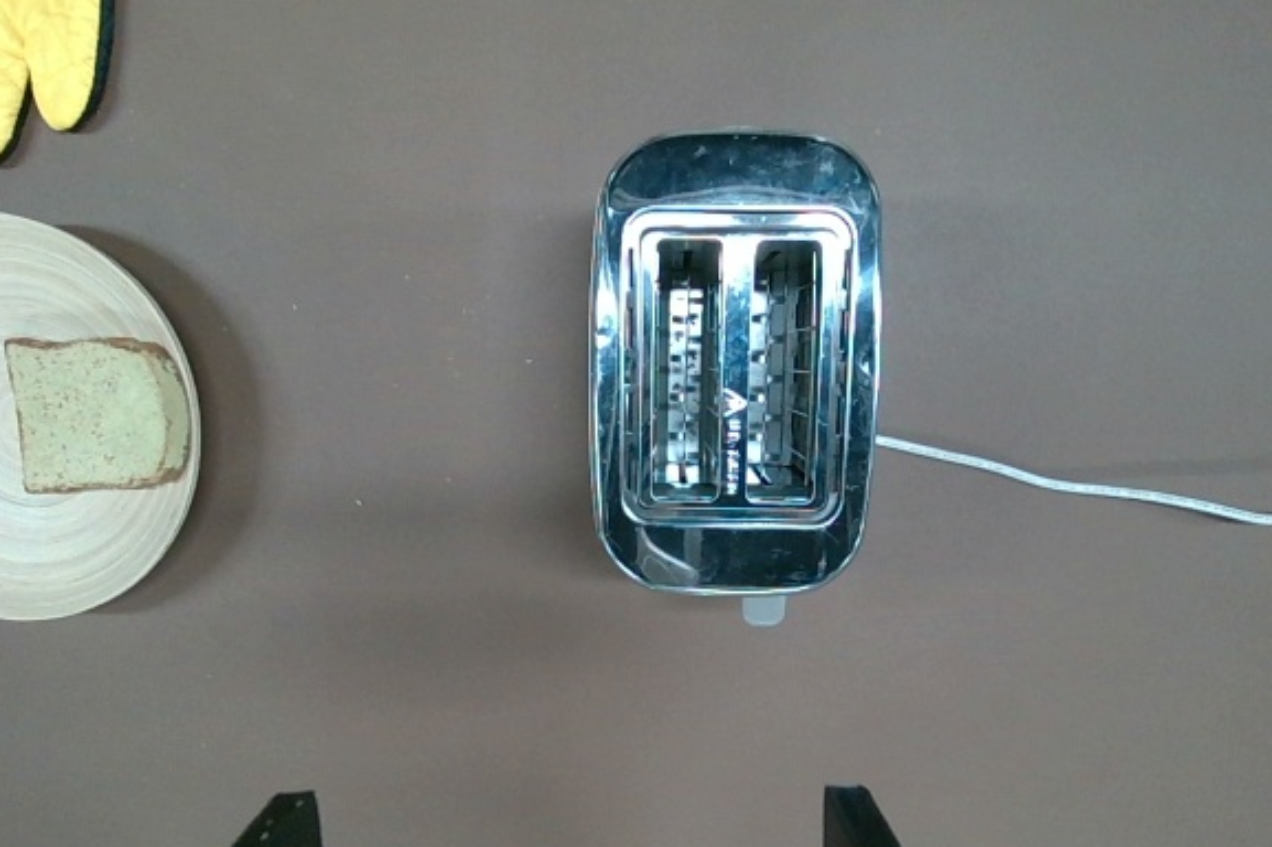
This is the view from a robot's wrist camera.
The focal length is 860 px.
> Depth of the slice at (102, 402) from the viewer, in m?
The depth is 0.645 m.
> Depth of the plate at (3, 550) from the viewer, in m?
The depth is 0.665 m.
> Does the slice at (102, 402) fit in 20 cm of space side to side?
Yep.
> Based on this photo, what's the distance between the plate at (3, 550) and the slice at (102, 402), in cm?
I get 14.8 cm.
